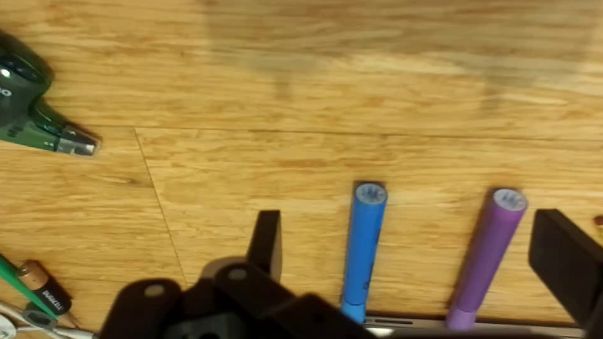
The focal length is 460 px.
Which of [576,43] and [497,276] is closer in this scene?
[576,43]

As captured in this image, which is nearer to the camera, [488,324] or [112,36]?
[112,36]

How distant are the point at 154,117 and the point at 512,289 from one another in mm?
239

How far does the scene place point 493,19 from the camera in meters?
0.188

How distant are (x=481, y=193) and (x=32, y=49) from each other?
236 mm

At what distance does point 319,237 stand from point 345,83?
0.349 ft

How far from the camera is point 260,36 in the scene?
20.6 centimetres

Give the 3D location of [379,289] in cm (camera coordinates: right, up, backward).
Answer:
(5.3, -8.1, -30.9)

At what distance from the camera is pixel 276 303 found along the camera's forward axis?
0.335 ft

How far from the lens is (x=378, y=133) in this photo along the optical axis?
0.230 meters

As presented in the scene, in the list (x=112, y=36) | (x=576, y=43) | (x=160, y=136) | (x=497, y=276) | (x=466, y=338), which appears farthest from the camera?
(x=497, y=276)

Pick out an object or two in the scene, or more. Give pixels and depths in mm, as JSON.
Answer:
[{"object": "battery", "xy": [44, 288], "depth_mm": 340}, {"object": "blue marker", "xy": [364, 247], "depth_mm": 259}, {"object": "purple marker", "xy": [488, 258], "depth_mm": 255}]

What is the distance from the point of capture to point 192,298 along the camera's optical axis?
115 mm

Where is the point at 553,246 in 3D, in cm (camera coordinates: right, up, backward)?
(7.9, -2.4, -14.2)

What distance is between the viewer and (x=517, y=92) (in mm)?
206

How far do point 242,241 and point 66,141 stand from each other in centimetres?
11.5

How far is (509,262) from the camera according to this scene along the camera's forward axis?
0.275 m

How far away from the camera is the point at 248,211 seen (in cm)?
27.7
